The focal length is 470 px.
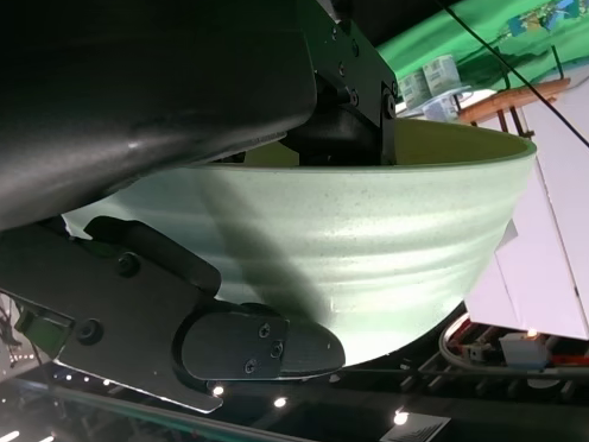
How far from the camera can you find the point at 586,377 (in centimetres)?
331.7

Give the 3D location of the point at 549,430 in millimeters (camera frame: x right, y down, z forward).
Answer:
(1705, 1401, 2918)

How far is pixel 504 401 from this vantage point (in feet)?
11.908

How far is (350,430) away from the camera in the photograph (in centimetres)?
434.5

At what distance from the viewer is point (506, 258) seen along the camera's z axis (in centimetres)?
191.1

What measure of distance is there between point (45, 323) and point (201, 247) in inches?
2.28

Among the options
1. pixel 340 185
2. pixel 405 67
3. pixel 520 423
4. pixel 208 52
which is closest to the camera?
pixel 208 52

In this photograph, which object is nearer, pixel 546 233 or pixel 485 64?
pixel 485 64

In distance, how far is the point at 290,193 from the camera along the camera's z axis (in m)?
0.140

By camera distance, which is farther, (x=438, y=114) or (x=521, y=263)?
(x=521, y=263)

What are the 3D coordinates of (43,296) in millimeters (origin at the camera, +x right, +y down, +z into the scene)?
(-51, 15, 96)

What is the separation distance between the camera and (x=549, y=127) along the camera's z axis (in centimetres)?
165.2

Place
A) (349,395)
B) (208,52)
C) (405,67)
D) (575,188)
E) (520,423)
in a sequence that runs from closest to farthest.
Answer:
1. (208,52)
2. (405,67)
3. (575,188)
4. (520,423)
5. (349,395)

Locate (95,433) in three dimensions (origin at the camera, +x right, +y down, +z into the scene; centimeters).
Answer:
(-237.2, 253.2, 555.9)

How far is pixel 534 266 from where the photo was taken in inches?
71.01

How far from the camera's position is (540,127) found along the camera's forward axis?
5.484 ft

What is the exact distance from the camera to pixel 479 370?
4079mm

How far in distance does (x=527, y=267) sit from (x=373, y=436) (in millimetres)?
2845

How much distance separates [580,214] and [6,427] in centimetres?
660.1

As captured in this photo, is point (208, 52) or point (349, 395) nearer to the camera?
point (208, 52)

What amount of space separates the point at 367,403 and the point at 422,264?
14.614ft
